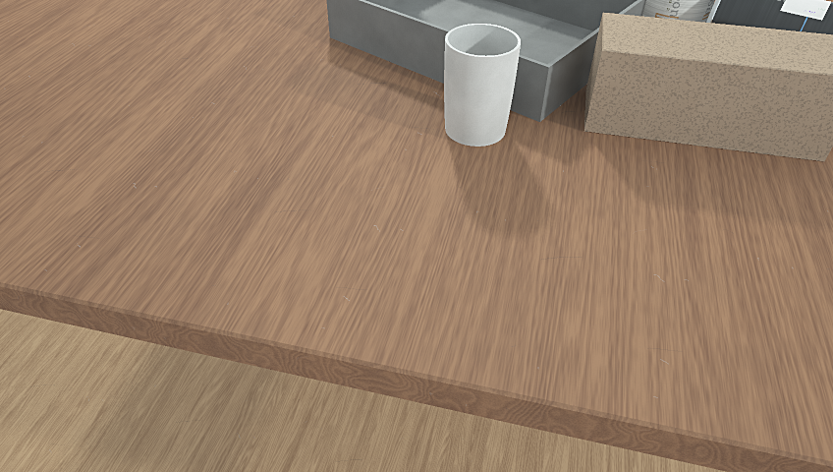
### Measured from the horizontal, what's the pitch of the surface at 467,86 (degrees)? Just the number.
89

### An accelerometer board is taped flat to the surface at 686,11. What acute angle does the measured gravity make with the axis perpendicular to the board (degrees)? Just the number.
90

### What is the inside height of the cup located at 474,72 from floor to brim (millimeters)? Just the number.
74

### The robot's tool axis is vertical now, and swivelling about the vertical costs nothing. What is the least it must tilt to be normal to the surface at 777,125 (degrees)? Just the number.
90

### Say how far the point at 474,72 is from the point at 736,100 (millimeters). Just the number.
210

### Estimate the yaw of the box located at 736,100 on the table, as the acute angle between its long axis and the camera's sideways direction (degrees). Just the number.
13

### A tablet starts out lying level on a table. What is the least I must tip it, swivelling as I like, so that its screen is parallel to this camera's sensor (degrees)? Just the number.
47

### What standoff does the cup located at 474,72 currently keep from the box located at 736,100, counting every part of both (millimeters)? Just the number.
65

